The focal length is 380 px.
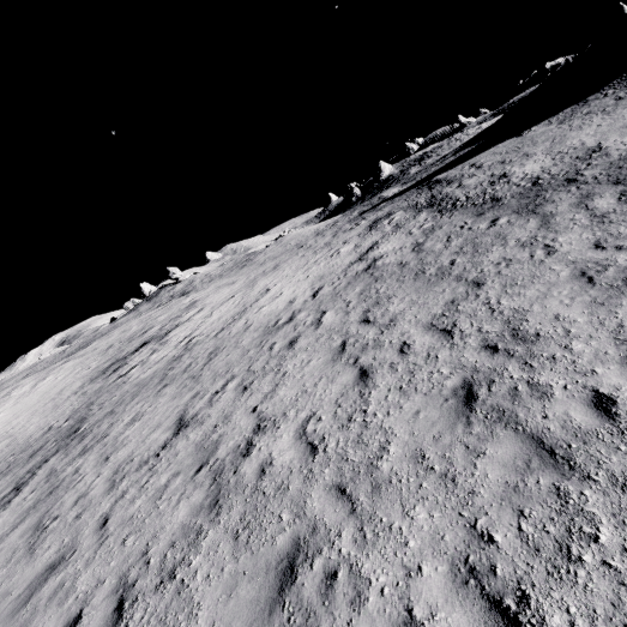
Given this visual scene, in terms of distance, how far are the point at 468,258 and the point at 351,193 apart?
65291mm

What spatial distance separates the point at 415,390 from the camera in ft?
25.4

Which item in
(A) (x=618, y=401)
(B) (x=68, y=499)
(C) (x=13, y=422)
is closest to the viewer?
(A) (x=618, y=401)

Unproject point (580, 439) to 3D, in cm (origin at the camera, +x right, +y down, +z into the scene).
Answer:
(362, 171, 532)

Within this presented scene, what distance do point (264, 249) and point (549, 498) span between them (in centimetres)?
3957

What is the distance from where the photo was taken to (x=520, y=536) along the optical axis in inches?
180

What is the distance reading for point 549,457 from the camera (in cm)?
529

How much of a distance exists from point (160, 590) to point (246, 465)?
2.53m

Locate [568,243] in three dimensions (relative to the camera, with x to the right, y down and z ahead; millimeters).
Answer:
(6514, -1774, 10079)

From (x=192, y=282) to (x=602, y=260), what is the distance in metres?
43.0

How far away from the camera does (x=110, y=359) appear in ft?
72.2

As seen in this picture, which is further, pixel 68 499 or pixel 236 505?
pixel 68 499

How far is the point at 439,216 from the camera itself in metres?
17.7

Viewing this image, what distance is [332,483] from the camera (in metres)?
6.54

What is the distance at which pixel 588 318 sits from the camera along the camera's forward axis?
7353mm

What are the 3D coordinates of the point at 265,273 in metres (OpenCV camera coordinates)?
(-3.30, -2.68, 26.01)

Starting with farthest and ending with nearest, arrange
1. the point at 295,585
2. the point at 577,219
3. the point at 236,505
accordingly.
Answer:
the point at 577,219 → the point at 236,505 → the point at 295,585

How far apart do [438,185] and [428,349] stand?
61.9 ft

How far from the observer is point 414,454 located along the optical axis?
6.32 m

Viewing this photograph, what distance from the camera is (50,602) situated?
6.95m

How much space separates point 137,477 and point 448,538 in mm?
7779

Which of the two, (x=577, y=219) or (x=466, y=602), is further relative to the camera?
(x=577, y=219)

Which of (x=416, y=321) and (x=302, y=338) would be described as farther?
(x=302, y=338)
